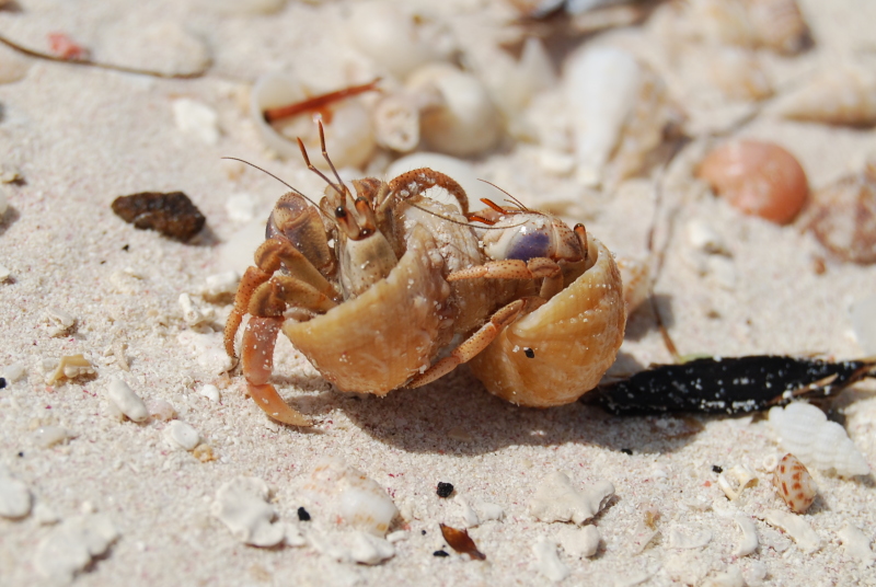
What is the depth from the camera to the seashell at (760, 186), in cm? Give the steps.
Edge pixels: (715, 147), (795, 216)
True size across the view ≈ 2.3 cm
Size in the image = √((795 − 715)² + (216 − 147)²) = 106 px
Focal length ≈ 2000 px
Distance from the camera = focal length × true size ÷ size in the image = 2000 × 2.3 ÷ 106 = 43.4 cm
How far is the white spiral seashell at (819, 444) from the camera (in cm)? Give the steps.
Edge pixels: (774, 406), (863, 475)
True size across the view ≈ 2.1 cm
Size in the image = √((863 − 774)² + (475 − 406)²) = 113 px
Distance from the camera = focal length × true size ÷ size in the image = 2000 × 2.1 ÷ 113 = 37.2 cm
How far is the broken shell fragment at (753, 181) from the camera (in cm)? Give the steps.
Edge pixels: (714, 148), (793, 219)
True size across the view ≈ 2.3 cm
Size in the image = √((793 − 714)² + (219 − 148)²) = 106 px
Distance from the camera = focal length × true size ÷ size in the image = 2000 × 2.3 ÷ 106 = 43.4 cm
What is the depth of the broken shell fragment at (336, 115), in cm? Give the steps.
Edge pixels: (250, 104), (375, 143)
True size across the view ≈ 3.3 cm
Size in the image = √((375 − 250)² + (143 − 104)²) = 131 px
Distance from the camera = focal length × true size ÷ size in the image = 2000 × 3.3 ÷ 131 = 50.4 cm
